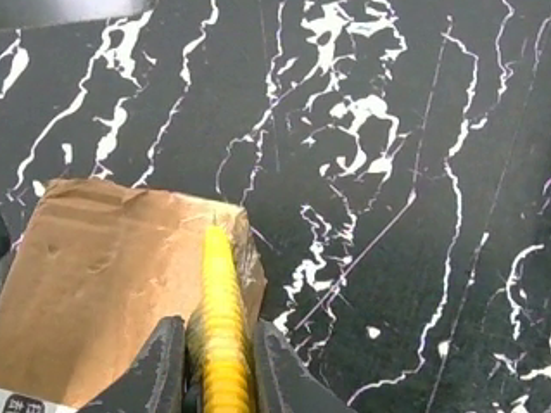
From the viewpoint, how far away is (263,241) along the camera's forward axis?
289mm

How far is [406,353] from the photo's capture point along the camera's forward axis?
0.262 metres

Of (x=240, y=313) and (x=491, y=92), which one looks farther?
(x=491, y=92)

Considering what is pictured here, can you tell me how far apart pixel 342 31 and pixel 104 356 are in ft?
0.667

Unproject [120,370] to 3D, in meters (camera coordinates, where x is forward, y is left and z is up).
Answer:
(0.196, 0.046, -0.049)

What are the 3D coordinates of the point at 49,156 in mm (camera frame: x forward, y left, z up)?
(322, 109, 24)

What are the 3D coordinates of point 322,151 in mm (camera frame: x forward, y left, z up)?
(305, -20, 24)

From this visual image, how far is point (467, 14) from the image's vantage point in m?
0.328

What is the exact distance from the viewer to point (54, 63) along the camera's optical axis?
347 millimetres

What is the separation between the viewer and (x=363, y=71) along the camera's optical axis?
0.321 meters

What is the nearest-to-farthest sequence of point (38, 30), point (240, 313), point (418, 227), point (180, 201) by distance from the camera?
point (240, 313), point (180, 201), point (418, 227), point (38, 30)

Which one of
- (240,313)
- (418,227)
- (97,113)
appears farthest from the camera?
(97,113)

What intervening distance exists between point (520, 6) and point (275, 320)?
186 millimetres

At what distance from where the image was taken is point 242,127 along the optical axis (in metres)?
0.316

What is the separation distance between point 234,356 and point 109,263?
0.324 feet

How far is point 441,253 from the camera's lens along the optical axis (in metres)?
0.278

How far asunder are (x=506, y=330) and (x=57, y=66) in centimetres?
24.8

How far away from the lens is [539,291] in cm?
26.7

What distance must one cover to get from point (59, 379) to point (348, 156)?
6.33 inches

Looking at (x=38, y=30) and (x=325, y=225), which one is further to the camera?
(x=38, y=30)

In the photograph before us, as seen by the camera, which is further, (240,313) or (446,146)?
(446,146)

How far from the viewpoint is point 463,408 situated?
0.822 ft

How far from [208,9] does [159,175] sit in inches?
3.78
